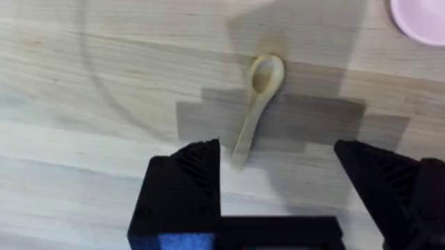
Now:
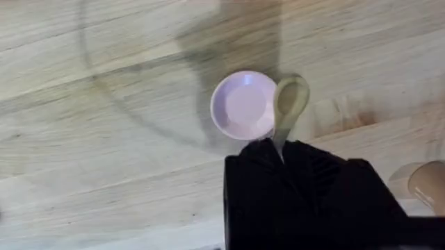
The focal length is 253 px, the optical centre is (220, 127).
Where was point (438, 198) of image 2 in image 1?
out of view
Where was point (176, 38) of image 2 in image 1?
out of view
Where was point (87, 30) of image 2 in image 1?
out of view
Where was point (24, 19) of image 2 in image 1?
out of view
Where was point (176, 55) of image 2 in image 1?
out of view
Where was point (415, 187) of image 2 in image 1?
out of view
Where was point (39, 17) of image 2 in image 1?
out of view
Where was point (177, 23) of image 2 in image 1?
out of view
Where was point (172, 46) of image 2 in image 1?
out of view
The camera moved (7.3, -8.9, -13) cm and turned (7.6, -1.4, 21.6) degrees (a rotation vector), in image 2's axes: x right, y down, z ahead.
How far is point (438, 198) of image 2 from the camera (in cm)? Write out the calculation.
Same point in image 1: out of view, so can't triangulate
Estimated depth ~ 29.5 cm
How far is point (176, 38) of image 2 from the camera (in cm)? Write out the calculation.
Same point in image 1: out of view, so can't triangulate
Estimated depth ~ 25.3 cm
